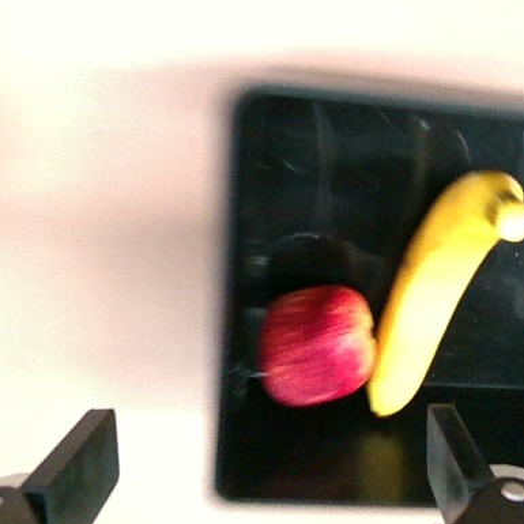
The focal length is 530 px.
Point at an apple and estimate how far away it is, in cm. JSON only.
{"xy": [319, 328], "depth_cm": 31.3}
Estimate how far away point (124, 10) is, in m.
0.28
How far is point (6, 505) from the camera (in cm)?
10.3
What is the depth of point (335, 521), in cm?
46.9
